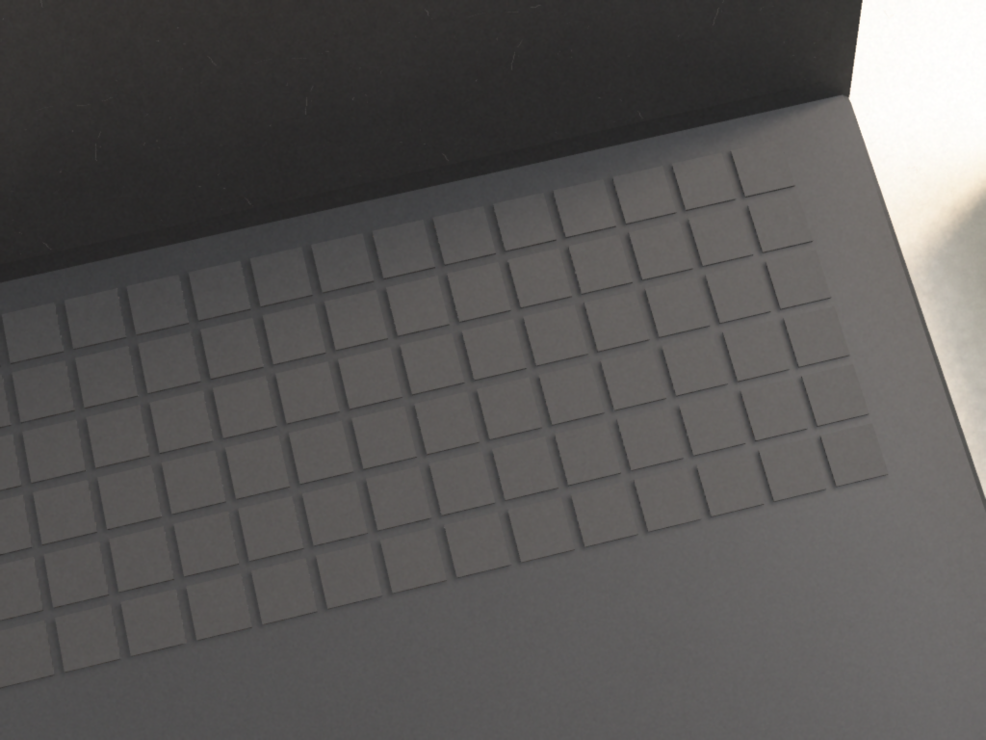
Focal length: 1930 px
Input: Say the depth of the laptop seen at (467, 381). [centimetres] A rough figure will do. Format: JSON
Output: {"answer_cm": 58}
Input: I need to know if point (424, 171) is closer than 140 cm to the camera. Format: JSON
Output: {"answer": true}
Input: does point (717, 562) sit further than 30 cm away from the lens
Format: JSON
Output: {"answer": true}
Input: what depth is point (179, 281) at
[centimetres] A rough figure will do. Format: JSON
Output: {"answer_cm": 58}
